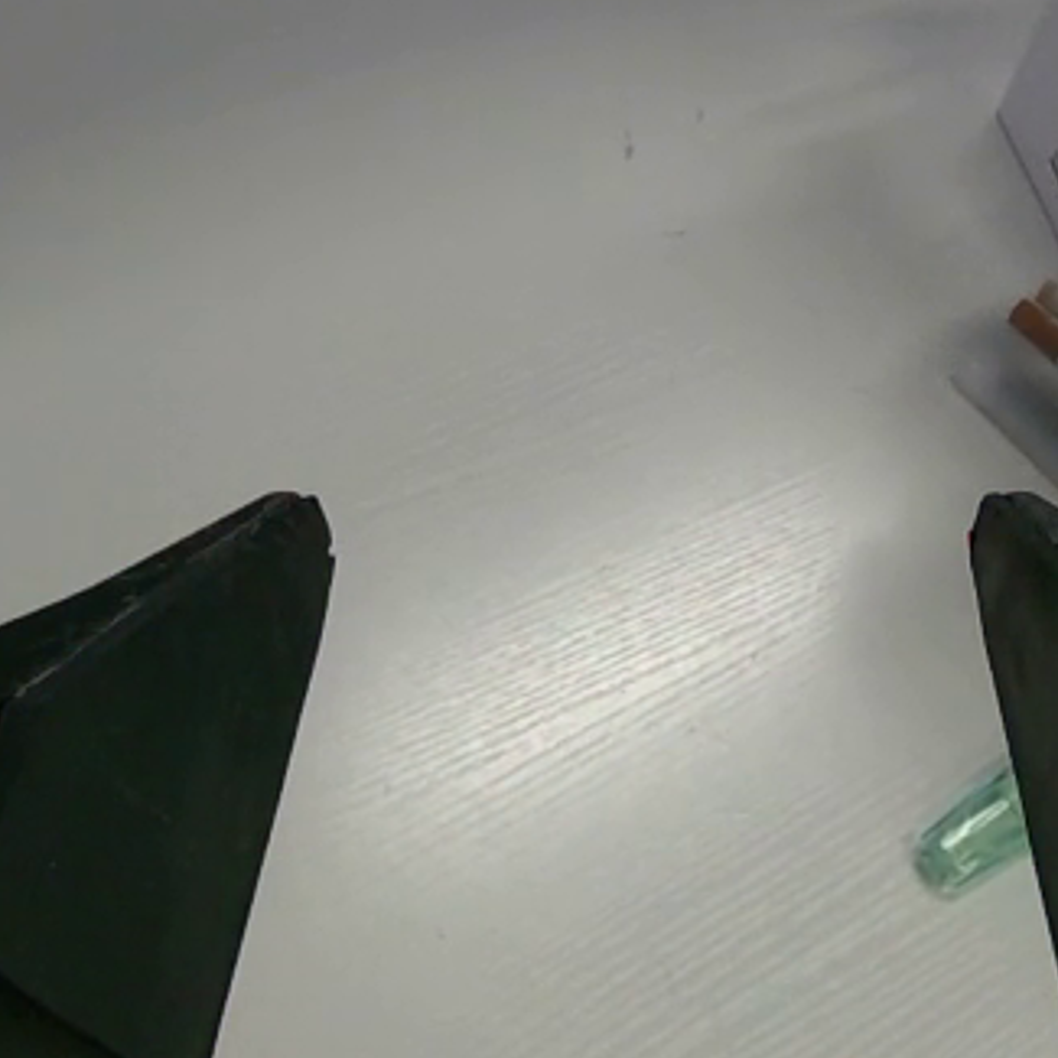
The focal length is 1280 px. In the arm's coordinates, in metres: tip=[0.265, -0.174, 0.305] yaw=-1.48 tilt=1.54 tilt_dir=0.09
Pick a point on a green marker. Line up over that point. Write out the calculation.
Green marker: at (971, 831)
Spot straight below the gripper: (498, 1014)
Error right in the image ≈ 0.155 m
Error up in the image ≈ 0.061 m
Image right, in the arm's axes = (cos(yaw), sin(yaw)) = (cos(-1.48), sin(-1.48)) = (0.091, -0.996)
Image up, in the arm's axes = (-sin(yaw), cos(yaw)) = (0.996, 0.091)
Move = error right × image right + error up × image up = 0.155 × (0.091, -0.996) + 0.061 × (0.996, 0.091) = (0.075, -0.149) m
New position = tip + move = (0.265, -0.174) + (0.075, -0.149) = (0.340, -0.323) m
Length of the move = √(0.075² + (-0.149)²) = 0.167 m
Lined up before moving (within 0.02 m)? 0.167 ≥ 0.02, so no
